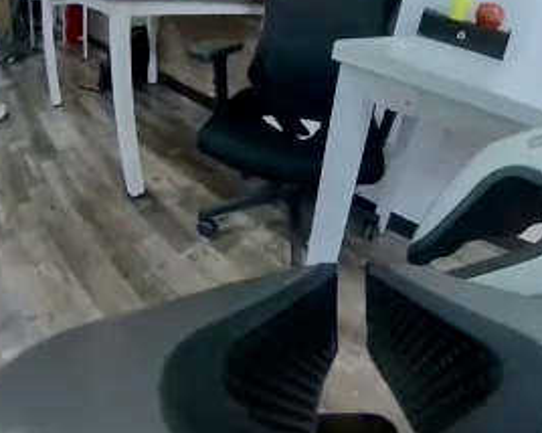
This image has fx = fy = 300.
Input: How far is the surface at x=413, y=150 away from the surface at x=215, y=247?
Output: 762 millimeters.
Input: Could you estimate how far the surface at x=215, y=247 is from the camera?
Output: 1121 millimeters.
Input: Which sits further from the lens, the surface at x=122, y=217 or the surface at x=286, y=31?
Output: The surface at x=122, y=217.
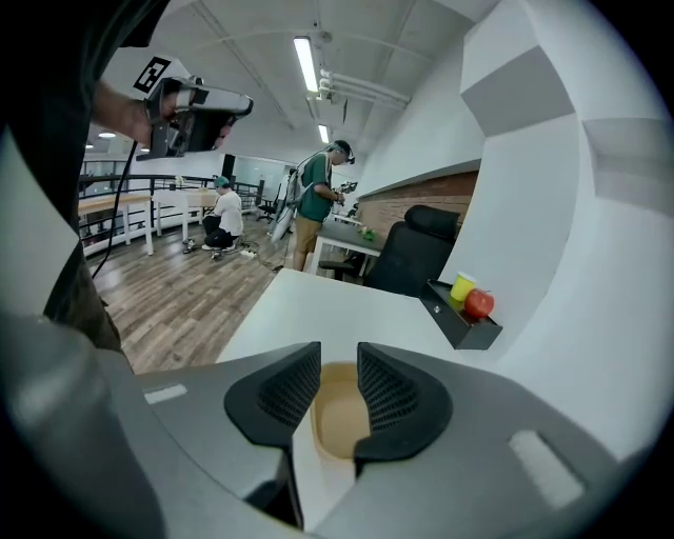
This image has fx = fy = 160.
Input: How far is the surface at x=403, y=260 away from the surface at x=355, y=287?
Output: 551 millimeters.
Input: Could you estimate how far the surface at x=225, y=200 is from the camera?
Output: 1848 millimeters.
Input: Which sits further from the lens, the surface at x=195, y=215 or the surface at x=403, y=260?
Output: The surface at x=195, y=215.
